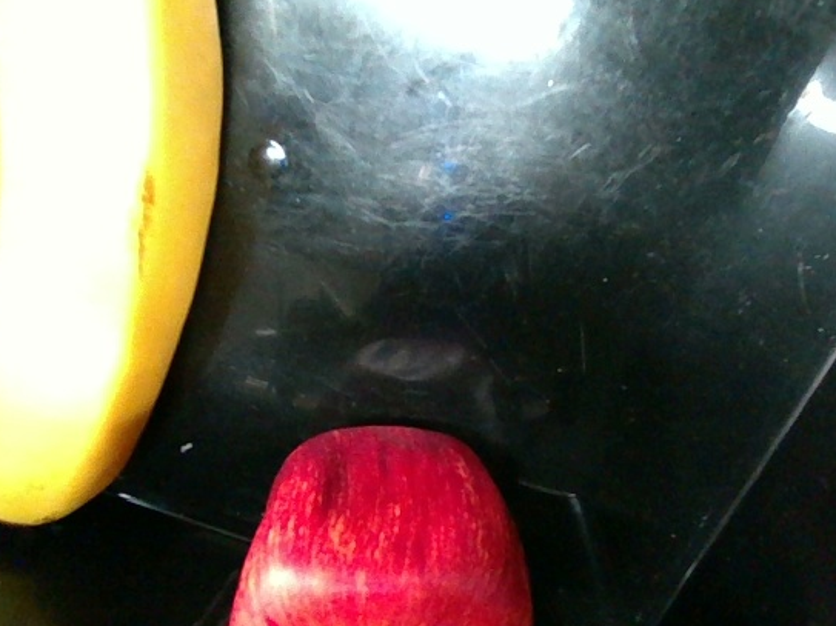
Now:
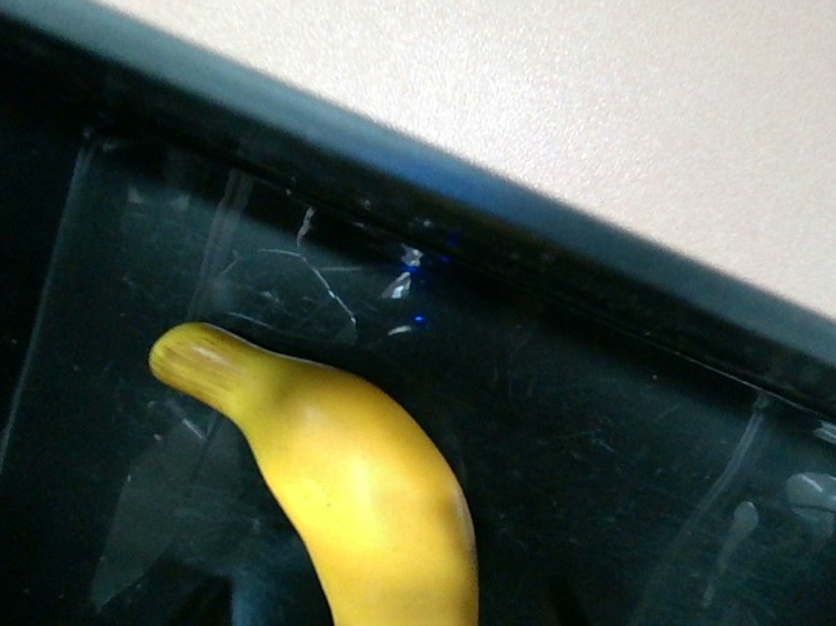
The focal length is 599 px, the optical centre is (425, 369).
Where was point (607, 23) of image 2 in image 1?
out of view
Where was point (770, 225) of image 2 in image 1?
out of view
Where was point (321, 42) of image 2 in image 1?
out of view
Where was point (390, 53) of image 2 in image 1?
out of view
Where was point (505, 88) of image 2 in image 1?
out of view
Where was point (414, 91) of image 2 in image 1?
out of view
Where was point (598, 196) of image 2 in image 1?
out of view
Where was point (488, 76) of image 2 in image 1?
out of view
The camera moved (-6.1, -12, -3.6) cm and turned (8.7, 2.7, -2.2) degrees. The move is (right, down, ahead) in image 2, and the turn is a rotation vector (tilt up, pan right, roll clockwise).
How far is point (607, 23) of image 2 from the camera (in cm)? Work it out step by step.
Same point in image 1: out of view, so can't triangulate
Depth ≈ 13.6 cm
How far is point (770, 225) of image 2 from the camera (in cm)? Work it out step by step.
Same point in image 1: out of view, so can't triangulate
Depth ≈ 14.5 cm
